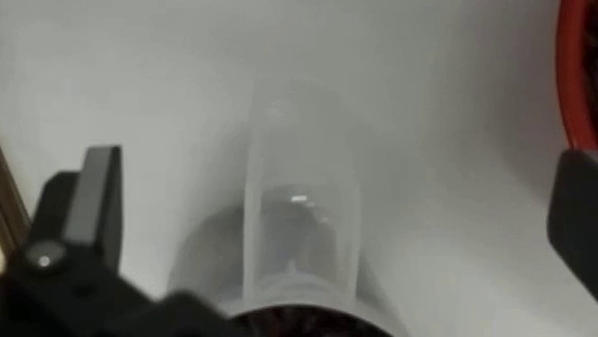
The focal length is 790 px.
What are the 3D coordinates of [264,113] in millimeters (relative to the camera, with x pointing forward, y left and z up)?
(271, 12, 19)

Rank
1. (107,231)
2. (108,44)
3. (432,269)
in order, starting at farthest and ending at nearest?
(432,269) → (108,44) → (107,231)

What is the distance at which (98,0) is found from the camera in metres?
0.254

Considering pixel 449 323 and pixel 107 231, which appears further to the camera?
pixel 449 323

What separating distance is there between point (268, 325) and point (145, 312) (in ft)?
0.471

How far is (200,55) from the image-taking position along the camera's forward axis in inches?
10.35

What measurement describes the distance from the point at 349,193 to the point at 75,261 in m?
0.176

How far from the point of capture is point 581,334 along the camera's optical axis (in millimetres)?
308

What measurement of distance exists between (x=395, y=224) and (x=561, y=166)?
127 mm

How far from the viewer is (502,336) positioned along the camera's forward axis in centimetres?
30.6

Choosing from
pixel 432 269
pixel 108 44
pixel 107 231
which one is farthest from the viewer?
pixel 432 269

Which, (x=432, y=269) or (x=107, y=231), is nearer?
(x=107, y=231)

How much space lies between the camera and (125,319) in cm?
9.7

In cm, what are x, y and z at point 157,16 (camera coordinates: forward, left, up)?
(25.7, 4.7, 5.0)

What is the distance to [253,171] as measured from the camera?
0.274m

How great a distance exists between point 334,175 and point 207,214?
0.046 metres

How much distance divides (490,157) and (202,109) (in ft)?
0.326

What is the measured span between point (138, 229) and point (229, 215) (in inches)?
1.31

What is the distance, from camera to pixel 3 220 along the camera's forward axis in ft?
0.854

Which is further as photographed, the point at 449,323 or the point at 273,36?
the point at 449,323

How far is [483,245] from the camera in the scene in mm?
294

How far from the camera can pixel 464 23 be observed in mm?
266

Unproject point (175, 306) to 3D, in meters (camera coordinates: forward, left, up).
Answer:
(0.100, 0.016, -0.017)
